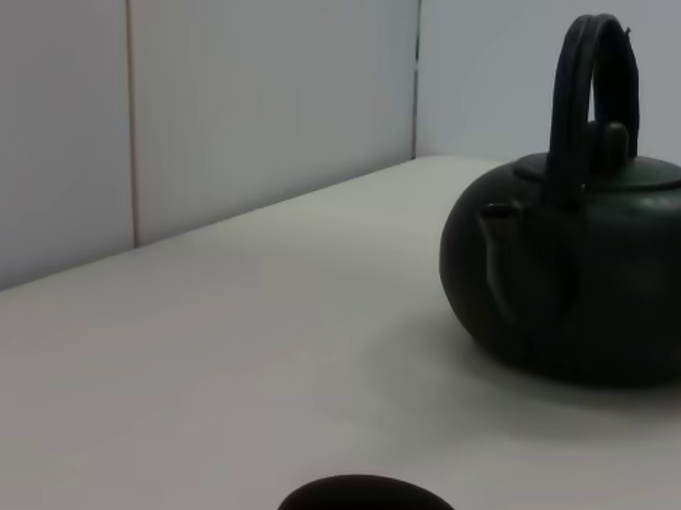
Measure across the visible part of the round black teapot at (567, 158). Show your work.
Real size ≈ 14.4 cm
Endpoints: (567, 32), (567, 379)
Size in pixels = 379 - 32 = 347 px
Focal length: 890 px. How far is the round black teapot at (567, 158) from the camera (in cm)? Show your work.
Depth = focal length * real size / size in pixels = 890 * 14.4 / 347 = 36.9 cm
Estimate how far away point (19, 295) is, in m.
0.514
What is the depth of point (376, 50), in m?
0.822
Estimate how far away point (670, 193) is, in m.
0.363
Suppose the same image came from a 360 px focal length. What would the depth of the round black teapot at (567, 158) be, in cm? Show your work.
Depth = focal length * real size / size in pixels = 360 * 14.4 / 347 = 14.9 cm
